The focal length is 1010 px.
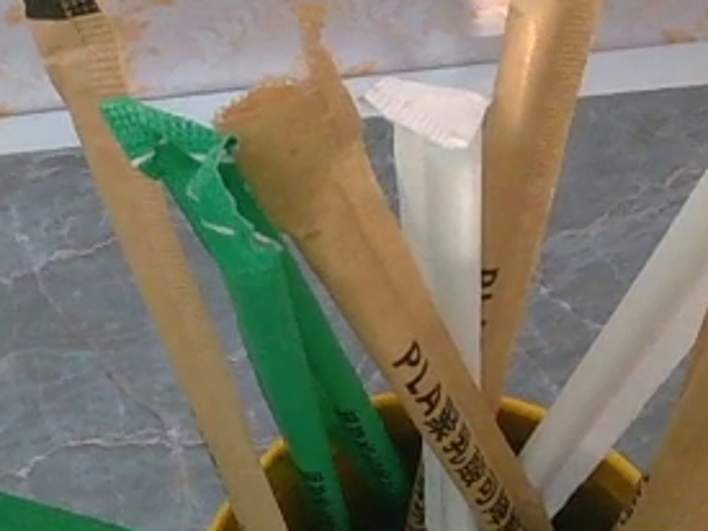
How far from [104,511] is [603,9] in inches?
9.02

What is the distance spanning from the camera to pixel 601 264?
0.314m

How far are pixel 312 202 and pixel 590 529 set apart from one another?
0.107 metres

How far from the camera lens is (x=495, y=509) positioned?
17.5 cm

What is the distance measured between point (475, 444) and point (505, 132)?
0.052 metres

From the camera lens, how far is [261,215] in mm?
115

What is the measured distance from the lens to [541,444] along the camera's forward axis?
180 mm

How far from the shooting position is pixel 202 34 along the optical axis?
13.75 inches

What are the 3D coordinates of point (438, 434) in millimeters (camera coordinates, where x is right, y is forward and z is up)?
(13, 155, -26)

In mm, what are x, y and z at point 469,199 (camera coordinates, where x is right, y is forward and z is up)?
(15, 136, 9)

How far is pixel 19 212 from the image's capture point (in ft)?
1.151

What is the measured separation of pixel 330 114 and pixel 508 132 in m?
0.042

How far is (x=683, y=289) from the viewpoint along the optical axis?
0.475 feet

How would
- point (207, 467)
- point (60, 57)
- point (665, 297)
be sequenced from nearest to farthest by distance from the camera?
point (60, 57), point (665, 297), point (207, 467)

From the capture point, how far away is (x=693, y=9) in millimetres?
338

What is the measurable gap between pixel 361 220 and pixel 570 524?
0.320 feet

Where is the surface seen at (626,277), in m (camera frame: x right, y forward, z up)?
(0.083, 0.312, -0.004)

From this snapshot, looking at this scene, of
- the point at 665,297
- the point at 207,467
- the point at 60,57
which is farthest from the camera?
the point at 207,467

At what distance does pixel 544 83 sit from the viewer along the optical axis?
136mm

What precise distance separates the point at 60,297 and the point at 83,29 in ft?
0.773

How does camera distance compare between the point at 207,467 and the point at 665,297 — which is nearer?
the point at 665,297

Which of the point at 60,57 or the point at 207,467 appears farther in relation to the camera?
the point at 207,467
